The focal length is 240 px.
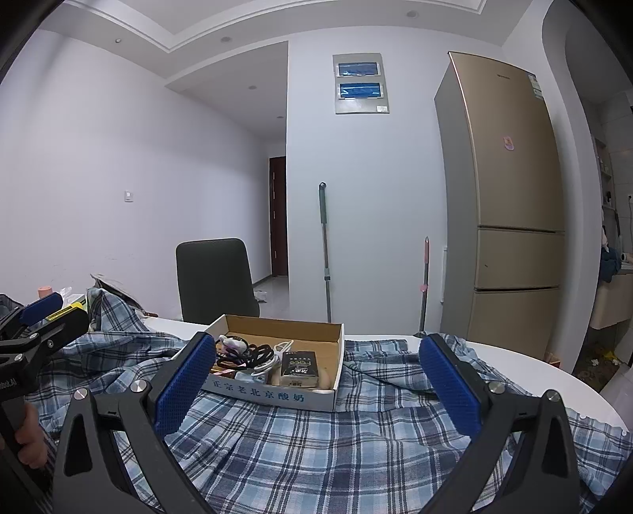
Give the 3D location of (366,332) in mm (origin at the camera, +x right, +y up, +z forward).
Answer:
(314, -426, 1443)

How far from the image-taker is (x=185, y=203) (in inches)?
84.65

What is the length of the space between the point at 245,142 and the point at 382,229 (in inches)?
113.40

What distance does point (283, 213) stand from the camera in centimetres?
417.3

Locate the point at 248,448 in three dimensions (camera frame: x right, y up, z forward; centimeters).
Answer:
(-7.0, -19.5, 19.4)

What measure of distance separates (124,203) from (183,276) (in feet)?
3.471

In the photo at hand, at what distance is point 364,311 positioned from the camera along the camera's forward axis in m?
1.426

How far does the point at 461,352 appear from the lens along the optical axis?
1.144 feet

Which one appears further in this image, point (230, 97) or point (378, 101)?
point (230, 97)

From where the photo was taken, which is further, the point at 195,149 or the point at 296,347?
the point at 195,149

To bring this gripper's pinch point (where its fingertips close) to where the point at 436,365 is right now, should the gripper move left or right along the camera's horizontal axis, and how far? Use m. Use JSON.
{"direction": "right", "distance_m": 0.050}

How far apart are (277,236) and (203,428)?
4137 mm

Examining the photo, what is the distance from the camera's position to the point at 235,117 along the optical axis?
2.734 m

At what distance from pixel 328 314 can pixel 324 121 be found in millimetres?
1188

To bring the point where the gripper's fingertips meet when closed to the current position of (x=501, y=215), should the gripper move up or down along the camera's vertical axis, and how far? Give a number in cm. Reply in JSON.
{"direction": "up", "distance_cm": 22.4}

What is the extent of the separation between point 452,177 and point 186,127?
8.012 ft

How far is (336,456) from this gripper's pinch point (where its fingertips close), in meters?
0.166

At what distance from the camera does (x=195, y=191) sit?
90.55 inches

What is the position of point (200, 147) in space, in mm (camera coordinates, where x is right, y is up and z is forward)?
(-1276, 1295, 2260)

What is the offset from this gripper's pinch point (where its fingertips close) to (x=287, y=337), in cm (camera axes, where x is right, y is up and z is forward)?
(-5.3, -10.4, 31.6)

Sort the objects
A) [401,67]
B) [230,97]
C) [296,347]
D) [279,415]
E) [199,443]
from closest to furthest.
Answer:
[199,443]
[279,415]
[296,347]
[401,67]
[230,97]

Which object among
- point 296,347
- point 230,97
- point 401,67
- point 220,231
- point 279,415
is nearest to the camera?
point 279,415

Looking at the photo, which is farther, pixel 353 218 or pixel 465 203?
pixel 353 218

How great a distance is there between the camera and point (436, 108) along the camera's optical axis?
3.600 ft

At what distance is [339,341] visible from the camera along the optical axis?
1.324 feet

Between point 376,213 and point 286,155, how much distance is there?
0.647m

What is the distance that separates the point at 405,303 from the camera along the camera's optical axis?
4.471ft
